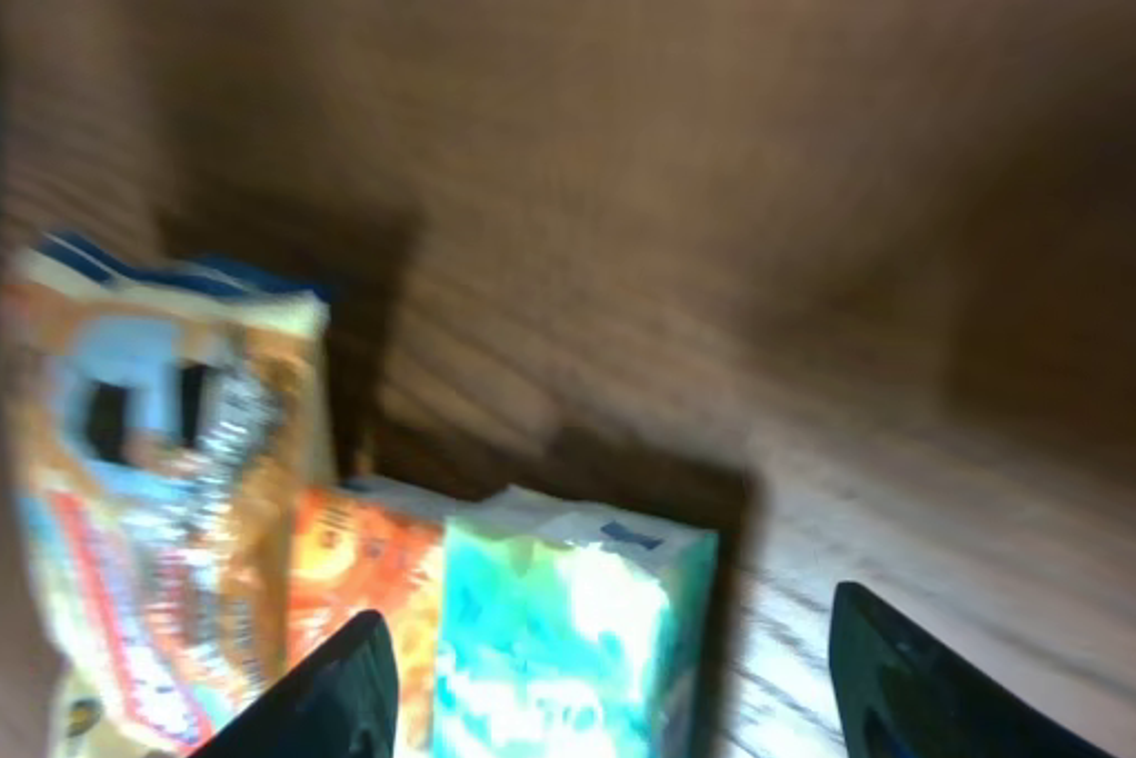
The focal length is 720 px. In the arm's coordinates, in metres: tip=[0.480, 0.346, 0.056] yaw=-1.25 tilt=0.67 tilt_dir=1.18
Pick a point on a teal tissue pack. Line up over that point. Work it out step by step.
Teal tissue pack: pixel (576, 576)
Spot straight below the gripper: (744, 567)
Offset right in the picture ≈ -0.022 m
Offset up in the picture ≈ 0.002 m
Picture right, in the arm's axes = (cos(yaw), sin(yaw)) = (cos(-1.25), sin(-1.25)) = (0.315, -0.949)
Picture up, in the arm's axes = (-sin(yaw), cos(yaw)) = (0.949, 0.315)
Move = offset right * picture right + offset up * picture up = -0.022 * (0.315, -0.949) + 0.002 * (0.949, 0.315) = (-0.005, 0.022) m
Target = tip + move = (0.480, 0.346) + (-0.005, 0.022) = (0.475, 0.368) m
Length of the move = sqrt((-0.005)^2 + 0.022^2) = 0.023 m
Lined up already (within 0.02 m)? 0.023 >= 0.02, so no
